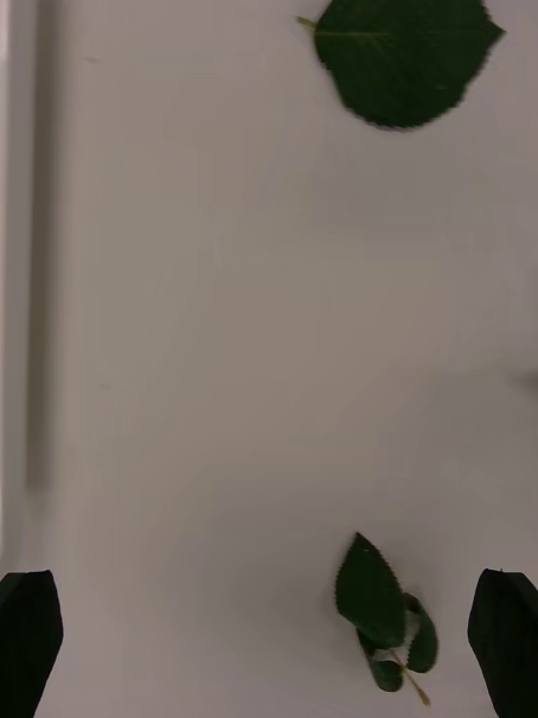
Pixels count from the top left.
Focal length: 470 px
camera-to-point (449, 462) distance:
0.30 meters
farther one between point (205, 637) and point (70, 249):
Point (205, 637)
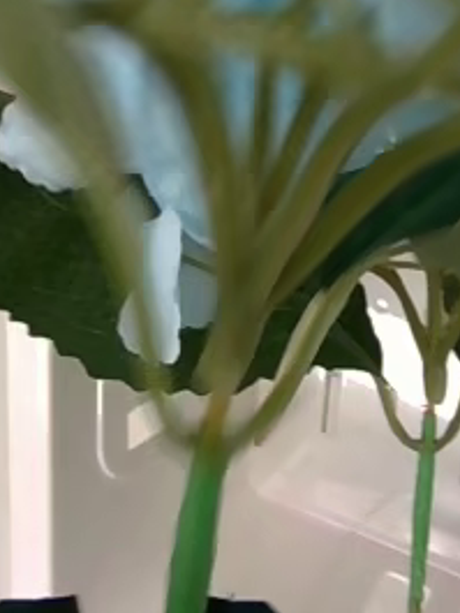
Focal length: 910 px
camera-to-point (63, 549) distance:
0.26 meters
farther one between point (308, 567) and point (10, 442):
Point (308, 567)
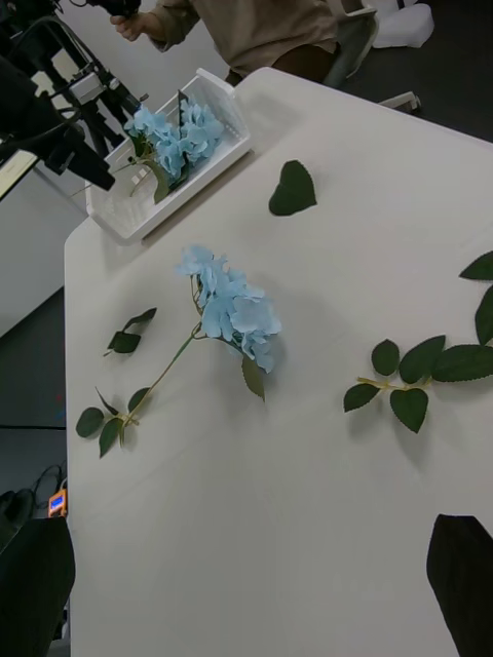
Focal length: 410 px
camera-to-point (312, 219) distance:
0.60 meters
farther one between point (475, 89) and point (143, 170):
Point (475, 89)
